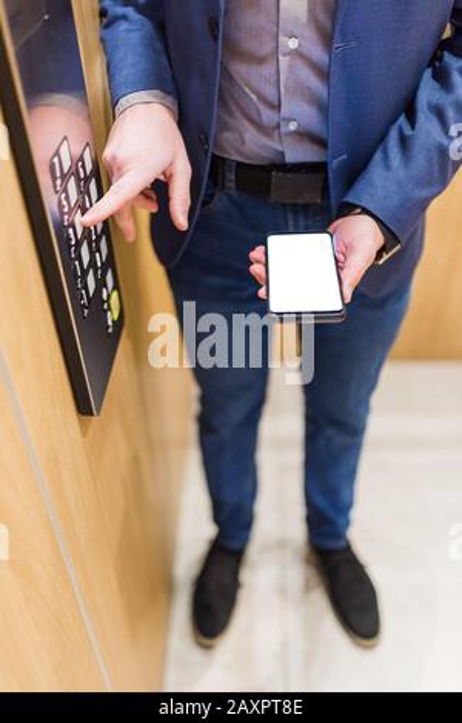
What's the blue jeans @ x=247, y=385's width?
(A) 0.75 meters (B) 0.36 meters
(B)
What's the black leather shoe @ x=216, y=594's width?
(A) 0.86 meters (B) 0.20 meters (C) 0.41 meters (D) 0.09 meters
(D)
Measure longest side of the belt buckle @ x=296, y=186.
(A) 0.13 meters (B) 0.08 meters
(B)
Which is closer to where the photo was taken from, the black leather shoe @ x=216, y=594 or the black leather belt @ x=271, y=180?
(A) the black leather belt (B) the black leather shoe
(A)
